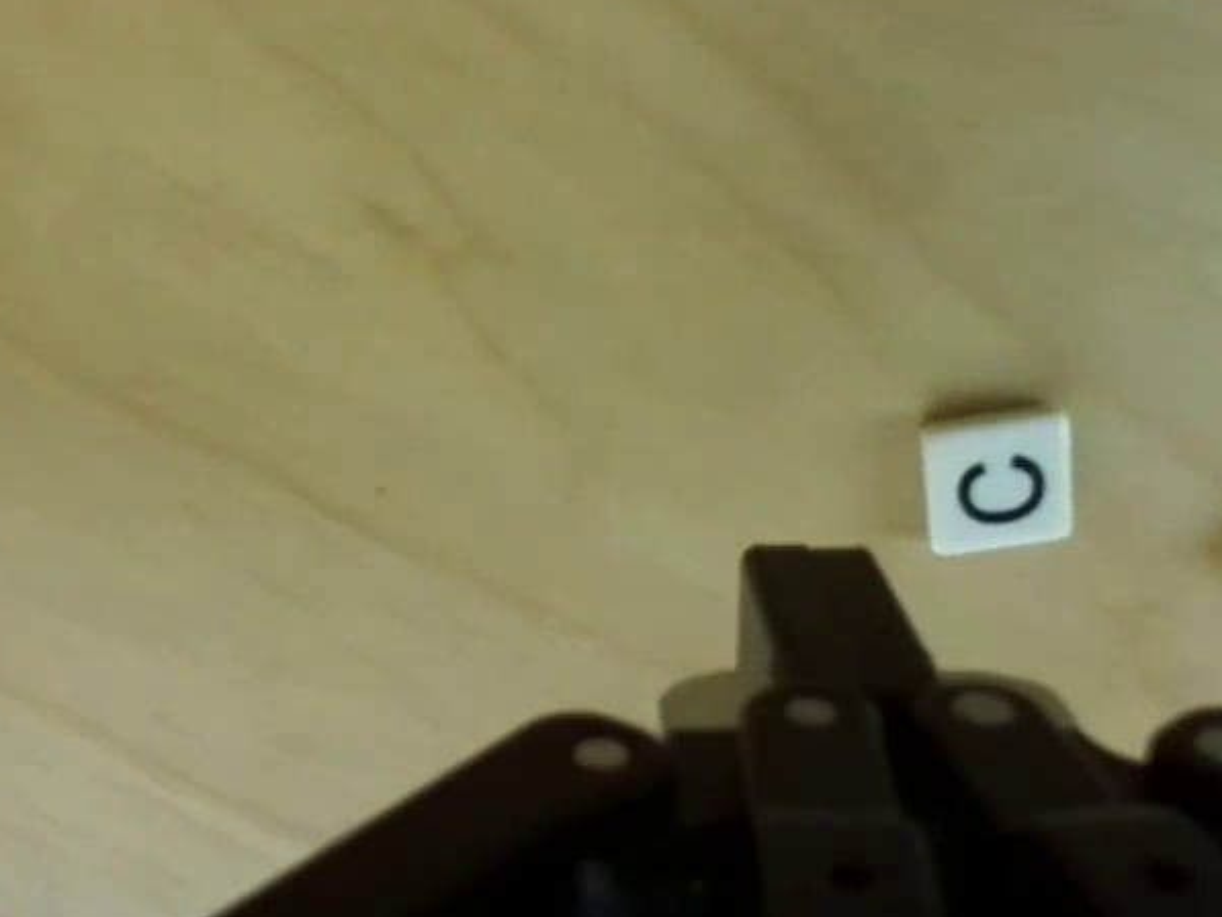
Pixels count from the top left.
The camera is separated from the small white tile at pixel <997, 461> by 7.9 in.
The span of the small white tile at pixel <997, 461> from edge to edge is 0.8 in.
